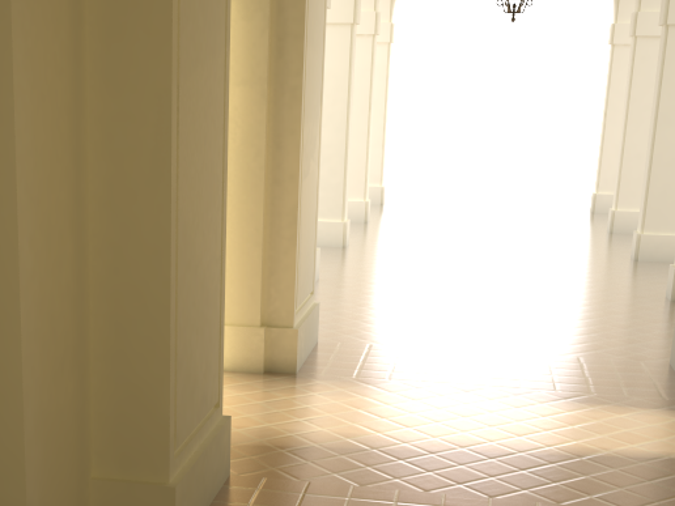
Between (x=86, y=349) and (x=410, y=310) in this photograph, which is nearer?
(x=86, y=349)

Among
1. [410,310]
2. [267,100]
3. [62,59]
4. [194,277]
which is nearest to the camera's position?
[62,59]

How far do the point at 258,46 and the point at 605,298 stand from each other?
23.0 ft

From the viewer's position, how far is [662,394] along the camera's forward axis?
1049cm

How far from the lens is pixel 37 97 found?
530 cm

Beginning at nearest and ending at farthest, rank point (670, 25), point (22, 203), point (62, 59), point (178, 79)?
point (22, 203) → point (62, 59) → point (178, 79) → point (670, 25)

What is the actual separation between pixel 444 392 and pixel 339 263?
25.3 feet

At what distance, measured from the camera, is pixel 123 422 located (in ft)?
20.4

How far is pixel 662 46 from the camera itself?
1878cm

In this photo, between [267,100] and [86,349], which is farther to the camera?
[267,100]

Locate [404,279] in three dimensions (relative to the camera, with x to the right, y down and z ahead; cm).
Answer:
(94, 39, 1648)

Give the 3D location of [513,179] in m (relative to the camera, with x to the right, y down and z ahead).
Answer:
(5.26, -2.12, 36.28)

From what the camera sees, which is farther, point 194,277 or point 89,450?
point 194,277

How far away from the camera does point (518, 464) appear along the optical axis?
8.25m

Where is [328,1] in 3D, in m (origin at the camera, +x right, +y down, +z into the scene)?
(-0.15, -3.21, 15.61)

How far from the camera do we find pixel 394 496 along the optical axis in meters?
7.45

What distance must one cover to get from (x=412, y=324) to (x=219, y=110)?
6559 mm

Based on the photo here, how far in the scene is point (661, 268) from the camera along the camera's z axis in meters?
18.3

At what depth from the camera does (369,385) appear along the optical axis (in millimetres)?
10366

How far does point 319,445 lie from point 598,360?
428 cm

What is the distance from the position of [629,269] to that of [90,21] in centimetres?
1346

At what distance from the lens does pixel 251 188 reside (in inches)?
411

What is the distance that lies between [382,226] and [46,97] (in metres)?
17.6
